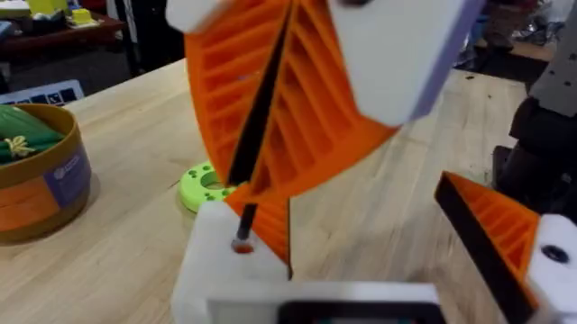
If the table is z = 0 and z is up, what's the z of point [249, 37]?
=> Its height is 25.5cm.
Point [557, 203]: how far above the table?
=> Its height is 2.4cm.
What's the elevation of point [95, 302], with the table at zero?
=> It's 0.0cm up.
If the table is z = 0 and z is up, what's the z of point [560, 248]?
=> It's 17.9cm up.
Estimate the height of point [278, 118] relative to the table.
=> Its height is 23.8cm.
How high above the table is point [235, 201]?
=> It's 19.5cm up.
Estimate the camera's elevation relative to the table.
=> It's 28.3cm up.
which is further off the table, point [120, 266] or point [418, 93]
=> Point [418, 93] is higher.
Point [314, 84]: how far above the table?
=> It's 24.8cm up.
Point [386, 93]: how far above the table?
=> It's 25.4cm up.
